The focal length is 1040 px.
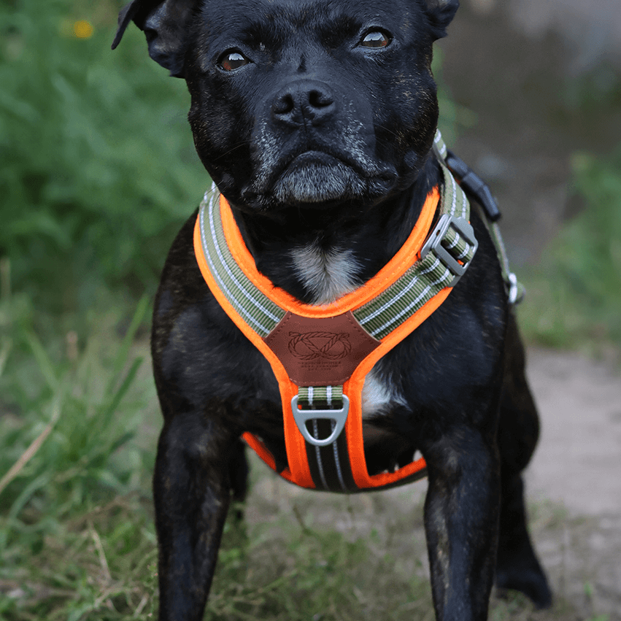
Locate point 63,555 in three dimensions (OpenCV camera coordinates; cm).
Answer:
(-66, 66, 278)

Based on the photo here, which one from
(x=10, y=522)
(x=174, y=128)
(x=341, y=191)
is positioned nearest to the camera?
(x=341, y=191)

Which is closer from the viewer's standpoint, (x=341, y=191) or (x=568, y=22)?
(x=341, y=191)

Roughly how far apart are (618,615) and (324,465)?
133cm

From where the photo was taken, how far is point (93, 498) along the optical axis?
297 centimetres

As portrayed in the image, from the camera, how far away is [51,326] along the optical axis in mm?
4352

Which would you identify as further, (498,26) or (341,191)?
(498,26)

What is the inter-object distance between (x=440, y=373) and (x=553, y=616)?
3.86 ft

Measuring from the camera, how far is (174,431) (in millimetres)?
2191

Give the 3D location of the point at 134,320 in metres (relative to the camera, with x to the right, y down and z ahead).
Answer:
(-0.51, 0.03, 3.02)

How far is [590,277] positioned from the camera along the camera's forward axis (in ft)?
18.3

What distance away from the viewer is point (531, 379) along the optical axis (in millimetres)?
4880

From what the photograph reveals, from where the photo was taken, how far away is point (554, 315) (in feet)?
17.2

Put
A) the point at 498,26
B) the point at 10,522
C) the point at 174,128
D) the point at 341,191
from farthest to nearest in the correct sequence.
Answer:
the point at 498,26
the point at 174,128
the point at 10,522
the point at 341,191

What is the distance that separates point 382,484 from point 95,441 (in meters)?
1.02

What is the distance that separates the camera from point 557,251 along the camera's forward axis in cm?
592

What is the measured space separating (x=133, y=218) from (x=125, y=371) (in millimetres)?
854

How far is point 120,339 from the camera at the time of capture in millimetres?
4371

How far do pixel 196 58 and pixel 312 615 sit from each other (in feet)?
4.47

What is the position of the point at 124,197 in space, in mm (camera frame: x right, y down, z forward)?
(-788, -478, 4418)

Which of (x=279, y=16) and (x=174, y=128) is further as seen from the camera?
(x=174, y=128)

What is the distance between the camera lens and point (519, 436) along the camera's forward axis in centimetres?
270

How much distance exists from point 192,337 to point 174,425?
192 millimetres
